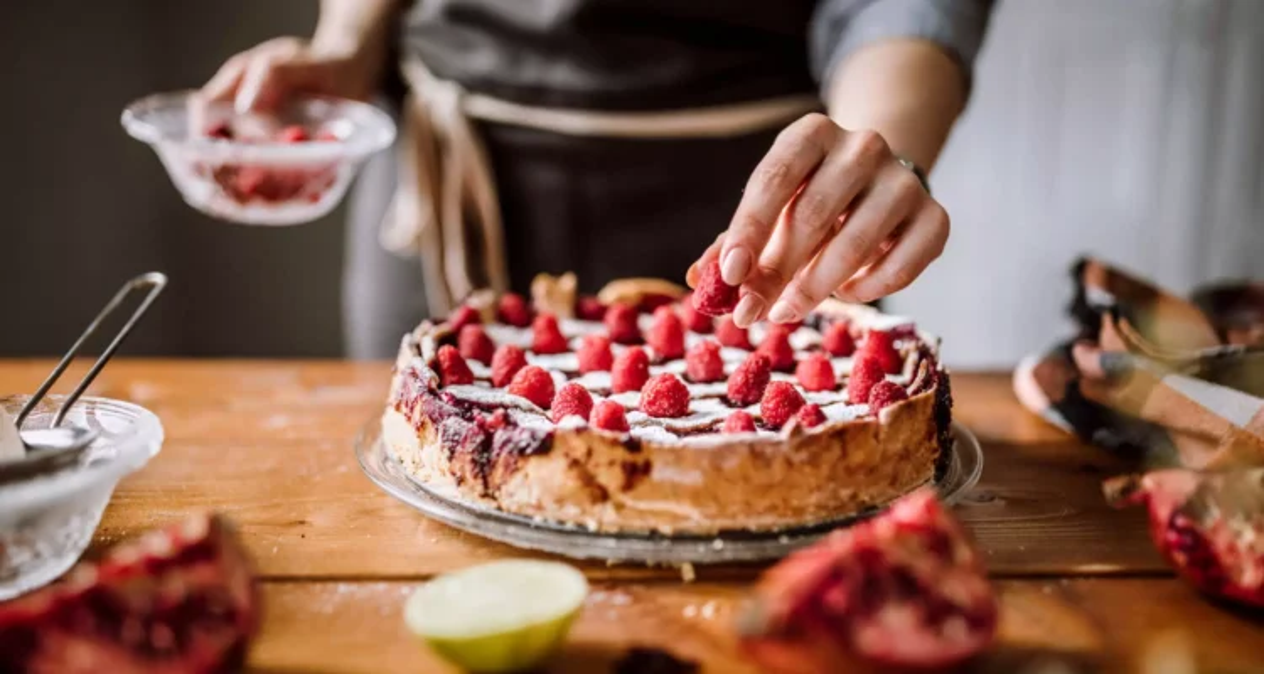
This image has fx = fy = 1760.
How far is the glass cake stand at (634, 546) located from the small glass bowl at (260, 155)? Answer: 0.358 m
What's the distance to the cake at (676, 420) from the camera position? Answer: 0.787 m
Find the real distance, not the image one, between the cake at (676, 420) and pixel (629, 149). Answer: 0.333 m
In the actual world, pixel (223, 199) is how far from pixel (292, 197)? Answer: 0.037 m
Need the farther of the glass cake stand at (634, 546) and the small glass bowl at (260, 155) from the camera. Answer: the small glass bowl
